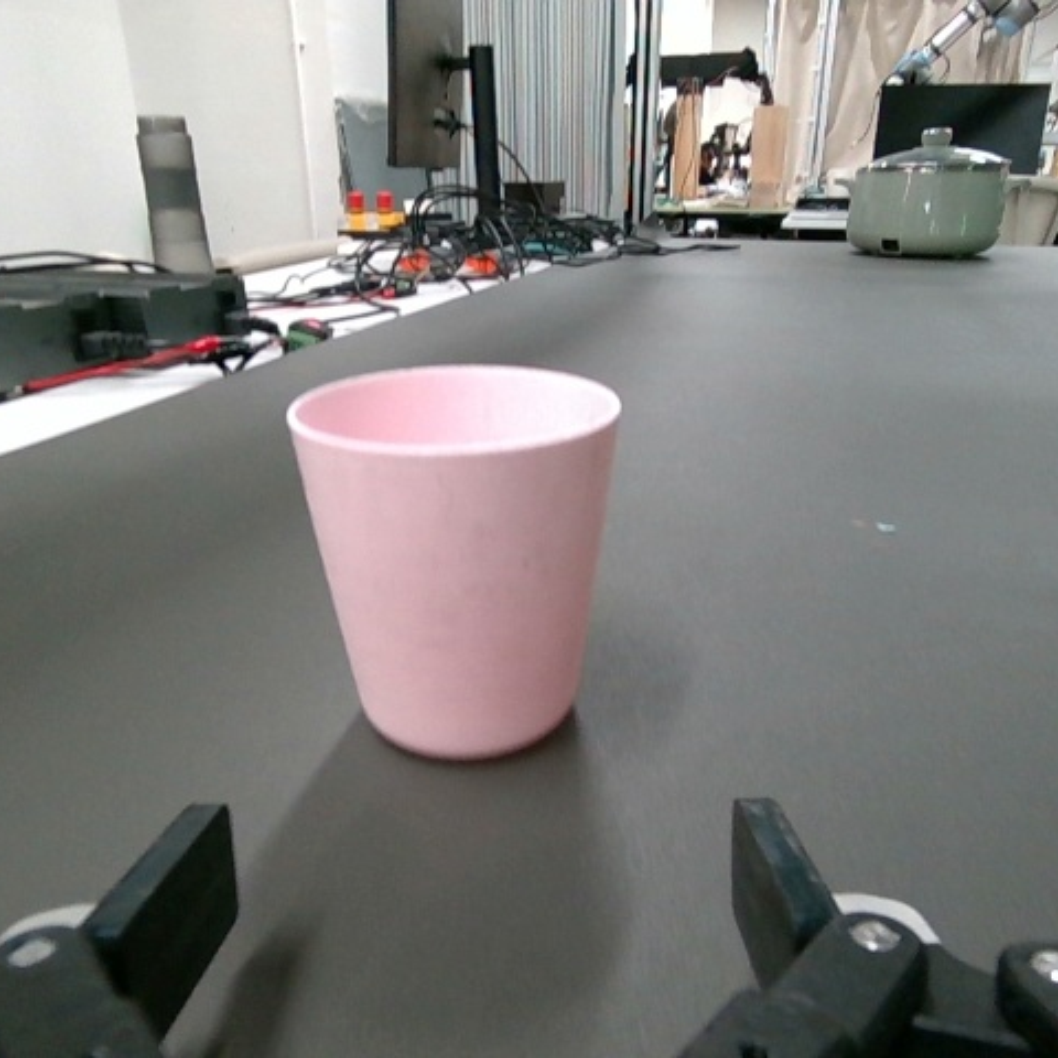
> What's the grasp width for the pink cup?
0.063 meters.
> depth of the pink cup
0.168 meters.
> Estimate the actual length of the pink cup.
0.102 meters.
